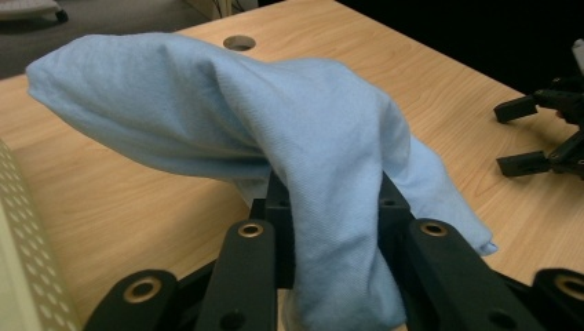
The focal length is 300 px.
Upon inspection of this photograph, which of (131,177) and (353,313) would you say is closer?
(353,313)

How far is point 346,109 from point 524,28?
2.845 feet

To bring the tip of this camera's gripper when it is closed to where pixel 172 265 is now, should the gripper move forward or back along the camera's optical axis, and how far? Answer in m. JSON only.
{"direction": "forward", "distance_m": 0.120}

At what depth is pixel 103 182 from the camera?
10.94 inches

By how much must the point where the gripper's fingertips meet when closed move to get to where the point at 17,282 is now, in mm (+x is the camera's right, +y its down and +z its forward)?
(-140, 48, 27)

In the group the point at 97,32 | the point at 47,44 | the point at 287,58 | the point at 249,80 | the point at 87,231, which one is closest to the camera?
the point at 249,80

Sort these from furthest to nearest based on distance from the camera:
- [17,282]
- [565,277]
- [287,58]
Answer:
[287,58], [17,282], [565,277]

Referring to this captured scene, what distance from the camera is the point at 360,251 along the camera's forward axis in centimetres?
7.0

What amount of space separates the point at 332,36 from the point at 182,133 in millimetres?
455

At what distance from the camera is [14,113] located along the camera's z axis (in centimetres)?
32.6

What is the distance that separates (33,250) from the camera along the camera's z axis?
191 millimetres

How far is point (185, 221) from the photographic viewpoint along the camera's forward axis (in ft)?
0.847

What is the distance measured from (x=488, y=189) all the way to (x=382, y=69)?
0.223m

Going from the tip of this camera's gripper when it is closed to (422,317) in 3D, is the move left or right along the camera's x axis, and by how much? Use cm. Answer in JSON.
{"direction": "right", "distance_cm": 1.9}

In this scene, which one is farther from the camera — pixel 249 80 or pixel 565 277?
pixel 249 80

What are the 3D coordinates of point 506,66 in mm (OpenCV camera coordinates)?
(554, -256, 768)

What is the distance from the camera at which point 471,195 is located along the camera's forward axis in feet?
0.985

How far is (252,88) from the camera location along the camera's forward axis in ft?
0.277

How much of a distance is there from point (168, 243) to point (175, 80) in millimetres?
187

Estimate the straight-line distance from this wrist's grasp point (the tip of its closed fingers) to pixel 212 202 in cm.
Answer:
18.1

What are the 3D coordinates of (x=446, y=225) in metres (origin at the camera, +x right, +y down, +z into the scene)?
(0.038, 0.015, 0.074)

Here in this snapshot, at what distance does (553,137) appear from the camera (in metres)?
0.369

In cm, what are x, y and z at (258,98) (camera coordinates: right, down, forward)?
(-0.9, -1.9, 8.3)

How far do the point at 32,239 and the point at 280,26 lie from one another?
44.2 cm

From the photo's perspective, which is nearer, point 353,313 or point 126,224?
point 353,313

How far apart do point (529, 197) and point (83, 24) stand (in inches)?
80.64

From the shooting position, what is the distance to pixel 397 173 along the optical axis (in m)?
0.114
